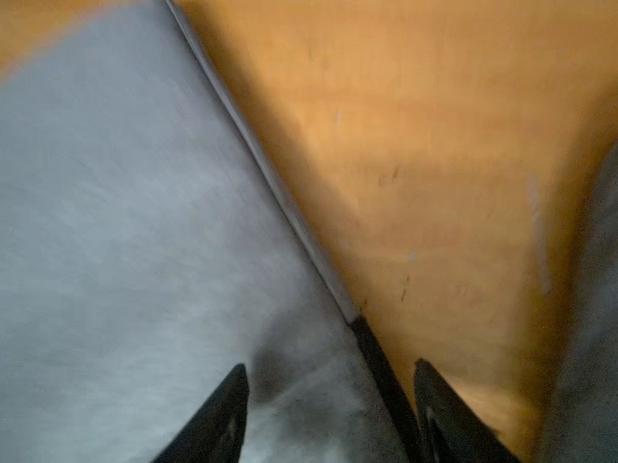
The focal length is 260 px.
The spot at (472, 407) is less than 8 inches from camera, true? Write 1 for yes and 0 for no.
1

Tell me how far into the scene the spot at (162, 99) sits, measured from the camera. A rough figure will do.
5 inches.

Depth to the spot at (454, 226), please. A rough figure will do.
5 inches.

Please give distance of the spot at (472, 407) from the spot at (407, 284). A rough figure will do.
2 inches.

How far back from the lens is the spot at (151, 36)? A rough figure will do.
5 inches.

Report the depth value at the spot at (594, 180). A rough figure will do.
5 inches.

